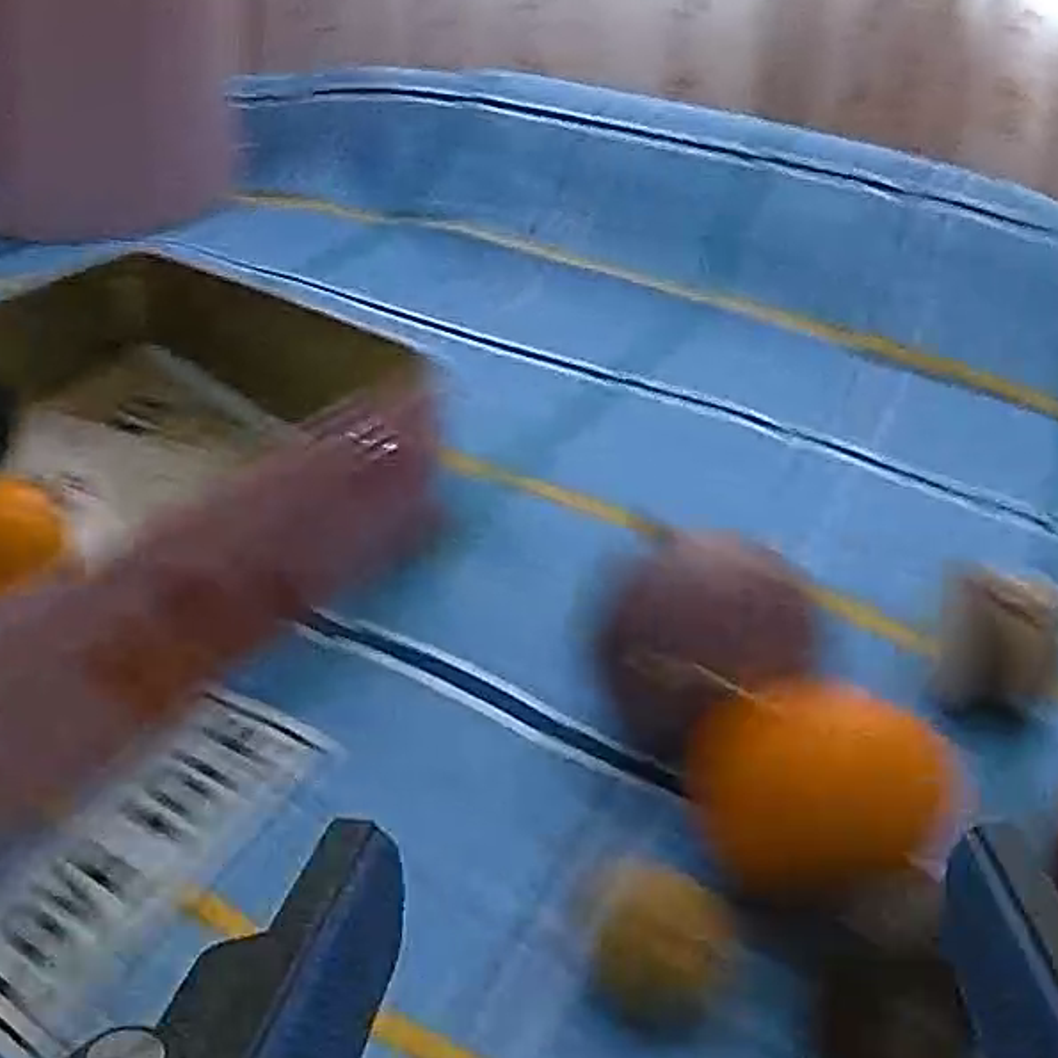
On screen, relative to the purple fruit at pixel x=705, y=619, is the small brown fruit at pixel x=660, y=939 up or down?
Answer:
Down
Is the small brown fruit at pixel x=660, y=939 less wide than 50 mm? Write 1 for yes and 0 for no.
Answer:
1
In which horizontal direction must the purple fruit at pixel x=705, y=619 be translated to be centred in the frame?
Answer:
Left
